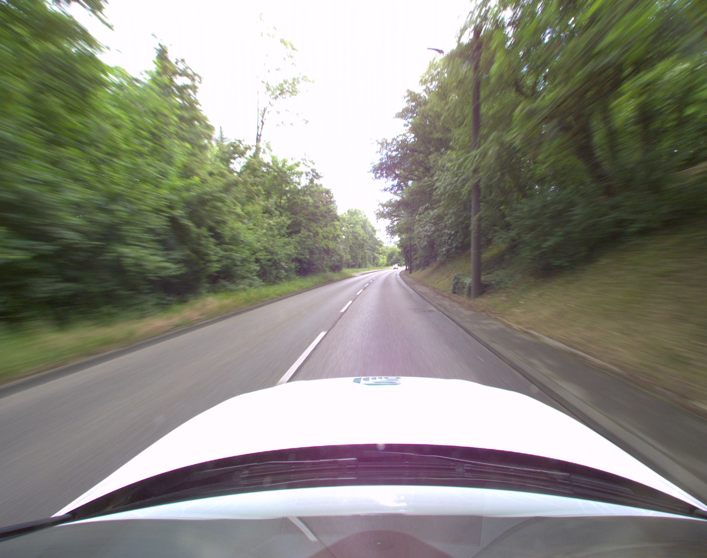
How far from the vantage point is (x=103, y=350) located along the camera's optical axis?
18.1 ft

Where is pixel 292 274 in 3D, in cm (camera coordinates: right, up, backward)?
(-406, 37, -2023)

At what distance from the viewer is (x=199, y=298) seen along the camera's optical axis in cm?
1027

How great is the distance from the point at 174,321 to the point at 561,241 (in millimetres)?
11061

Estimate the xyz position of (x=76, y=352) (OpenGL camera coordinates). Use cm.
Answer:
(-451, -116, -520)

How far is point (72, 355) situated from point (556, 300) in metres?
9.50

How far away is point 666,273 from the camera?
16.2ft

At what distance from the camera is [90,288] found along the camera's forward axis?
260 inches

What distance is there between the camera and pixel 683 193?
609cm

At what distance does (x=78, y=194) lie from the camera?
21.0 feet

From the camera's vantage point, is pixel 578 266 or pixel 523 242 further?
pixel 523 242

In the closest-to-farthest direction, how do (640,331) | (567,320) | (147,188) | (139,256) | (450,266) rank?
1. (640,331)
2. (567,320)
3. (139,256)
4. (147,188)
5. (450,266)

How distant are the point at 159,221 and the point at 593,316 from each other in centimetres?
1002

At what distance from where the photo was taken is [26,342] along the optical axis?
458 cm

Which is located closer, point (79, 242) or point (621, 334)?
point (621, 334)

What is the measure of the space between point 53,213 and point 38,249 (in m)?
0.66

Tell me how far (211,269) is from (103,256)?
486cm

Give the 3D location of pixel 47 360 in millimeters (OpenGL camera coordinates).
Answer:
(-4537, -1180, -4778)

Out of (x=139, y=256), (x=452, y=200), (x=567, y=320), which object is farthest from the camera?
(x=452, y=200)

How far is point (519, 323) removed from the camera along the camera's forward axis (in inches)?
262

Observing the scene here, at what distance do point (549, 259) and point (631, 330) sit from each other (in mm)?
4274

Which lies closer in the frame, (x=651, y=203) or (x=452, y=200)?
(x=651, y=203)

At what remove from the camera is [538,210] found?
7682 millimetres
